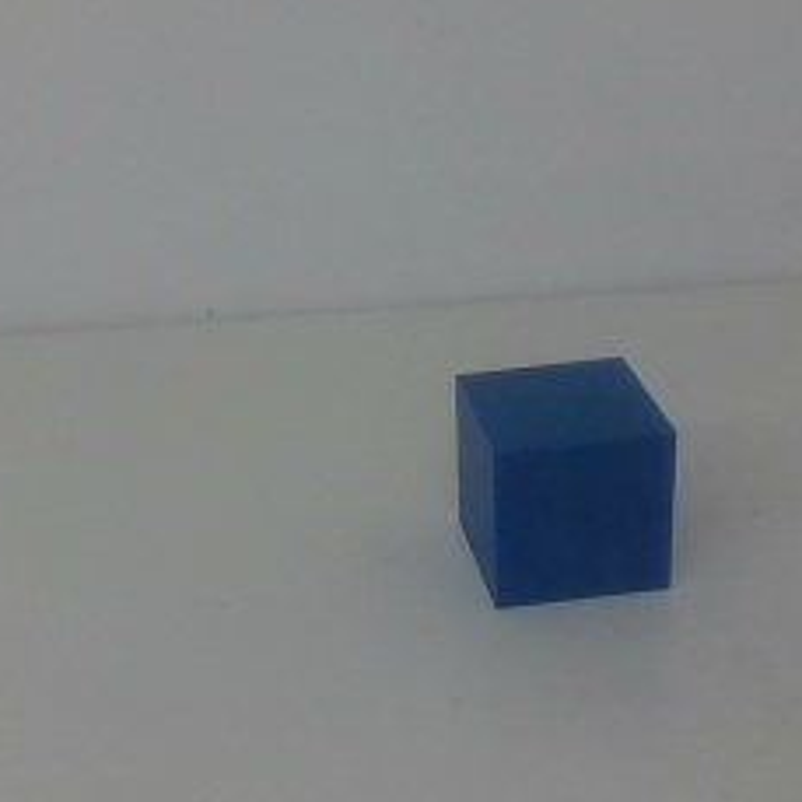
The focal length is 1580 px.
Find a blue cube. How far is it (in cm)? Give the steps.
Position in the image: (565, 429)
Edge pixels: (556, 364), (582, 597)
Apparent size = √((582 - 556)² + (597 - 364)²) = 234 px
Real size ≈ 6.7 cm
Depth = focal length × real size / apparent size = 1580 × 6.7 / 234 = 45.2 cm
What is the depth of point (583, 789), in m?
0.378
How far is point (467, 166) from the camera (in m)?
0.627
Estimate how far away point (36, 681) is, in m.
0.436
